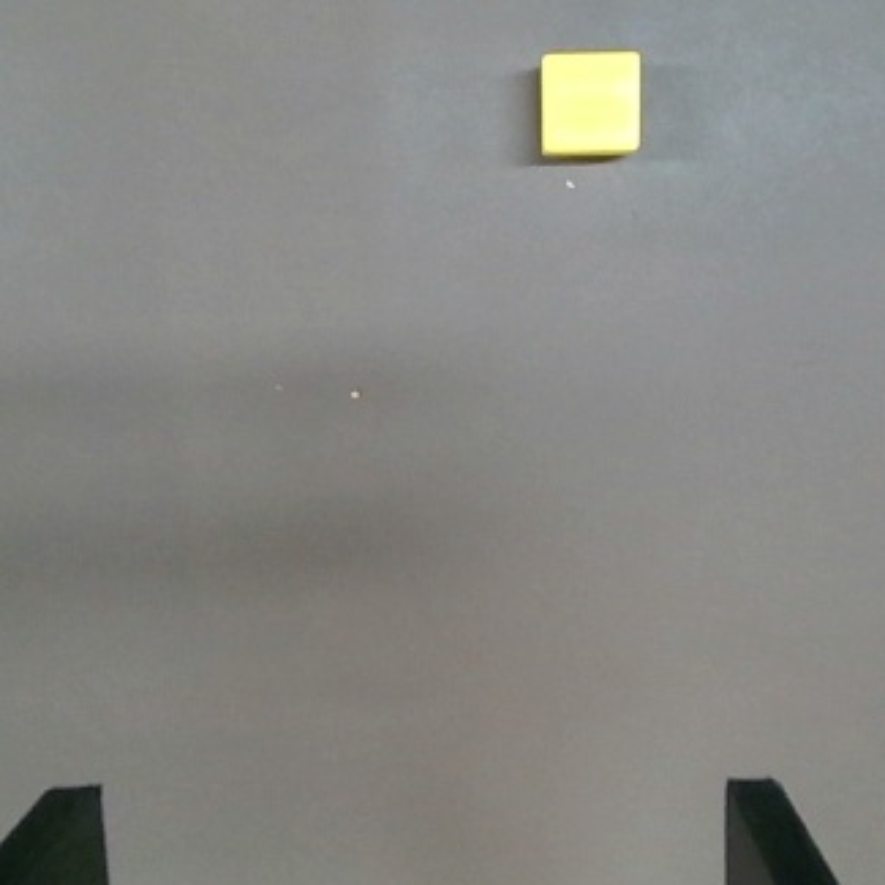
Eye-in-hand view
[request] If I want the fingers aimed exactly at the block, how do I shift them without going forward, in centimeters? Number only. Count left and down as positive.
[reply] -6.9, -17.6
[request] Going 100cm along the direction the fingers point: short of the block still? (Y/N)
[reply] N.
